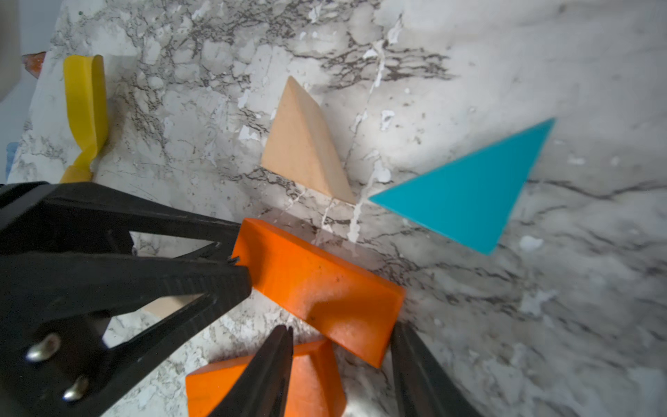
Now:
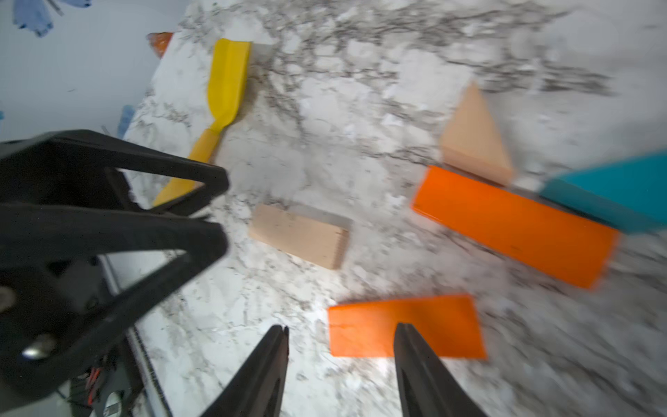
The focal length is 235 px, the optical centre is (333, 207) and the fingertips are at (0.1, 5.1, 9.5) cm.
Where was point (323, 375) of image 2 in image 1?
out of view
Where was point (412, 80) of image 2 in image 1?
[264, 82]
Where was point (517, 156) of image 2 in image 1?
[364, 165]
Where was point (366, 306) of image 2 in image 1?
[218, 372]
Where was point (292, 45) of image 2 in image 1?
[153, 53]
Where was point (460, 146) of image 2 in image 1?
[280, 167]
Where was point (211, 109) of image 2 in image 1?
[76, 141]
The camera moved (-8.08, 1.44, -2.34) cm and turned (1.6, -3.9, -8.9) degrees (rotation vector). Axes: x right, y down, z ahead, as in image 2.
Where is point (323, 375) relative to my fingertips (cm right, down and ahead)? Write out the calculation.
In image 1: out of view, so can't triangulate
Estimated depth ~ 16.0 cm
Right of the camera ~ -0.6 cm
Down from the camera ~ 10.7 cm
Offset = (right, down, depth) - fingertips = (-0.6, 10.7, 16.0) - (0.1, 5.1, 9.5) = (-0.7, 5.6, 6.5) cm
Would the fingertips close on that exact spot? no
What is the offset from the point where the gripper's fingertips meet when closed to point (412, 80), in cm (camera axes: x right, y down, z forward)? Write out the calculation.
In image 1: (264, 82)
Lens distortion: small
With the camera's turn undone = (264, 82) rotated by (-1.6, 3.9, 8.9) degrees = (301, 84)
Disparity in x = 301 - 412 = -111 px
Pixels from centre = 301 - 333 = -32 px
Depth = (focal length * move right - pixels from centre * move ahead) / disparity = (235 * (-8.08) - (-32) * (-2.34)) / (-111) = (-1898.8 - 74.88) / (-111) = -1973.68 / (-111) = 17.8 cm
Right of the camera ~ 6.0 cm
Down from the camera ~ -9.1 cm
Offset = (right, down, depth) - fingertips = (6.0, -9.1, 17.8) - (0.1, 5.1, 9.5) = (5.9, -14.2, 8.3) cm
Would the fingertips close on that exact spot? no
